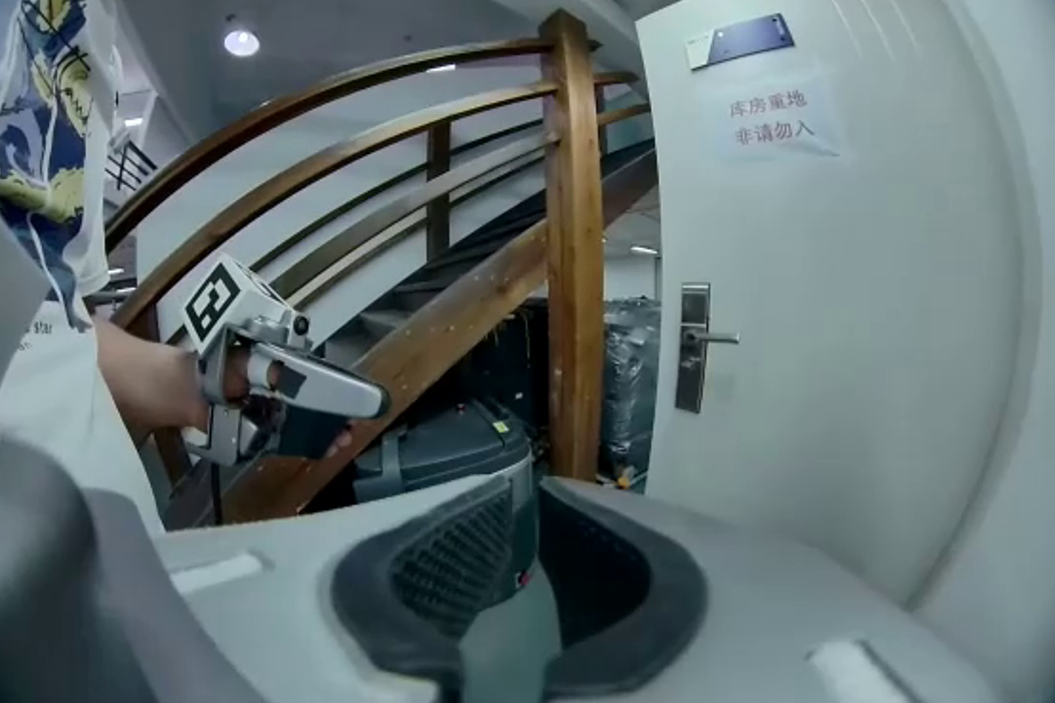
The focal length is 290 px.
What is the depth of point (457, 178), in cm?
69.0
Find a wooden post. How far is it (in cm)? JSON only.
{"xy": [572, 170], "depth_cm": 89.1}
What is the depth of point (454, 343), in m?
0.846
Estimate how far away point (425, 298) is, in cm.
128.6
